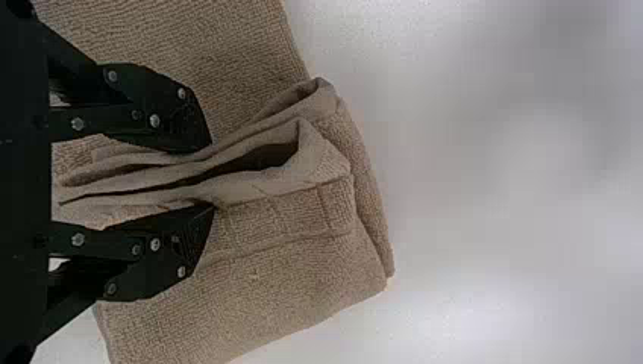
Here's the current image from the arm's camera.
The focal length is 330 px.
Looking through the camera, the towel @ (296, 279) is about 231 mm away.
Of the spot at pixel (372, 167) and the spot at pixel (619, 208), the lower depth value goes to the spot at pixel (372, 167).
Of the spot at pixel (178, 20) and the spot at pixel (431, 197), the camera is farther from the spot at pixel (431, 197).
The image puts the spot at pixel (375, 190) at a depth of 241 mm.
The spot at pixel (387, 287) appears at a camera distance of 266 mm.
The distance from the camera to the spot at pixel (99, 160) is 206 mm.
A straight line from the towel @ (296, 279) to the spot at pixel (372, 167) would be 98 mm long.
